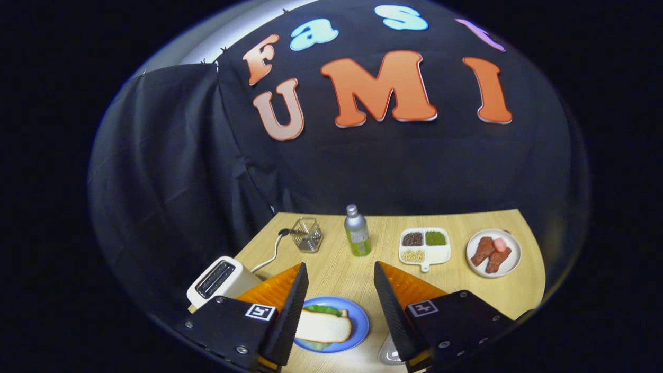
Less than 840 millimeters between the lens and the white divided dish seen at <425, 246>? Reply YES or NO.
YES
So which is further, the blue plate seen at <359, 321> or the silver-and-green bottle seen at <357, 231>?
The silver-and-green bottle
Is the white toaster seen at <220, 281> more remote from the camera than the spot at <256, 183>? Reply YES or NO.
NO
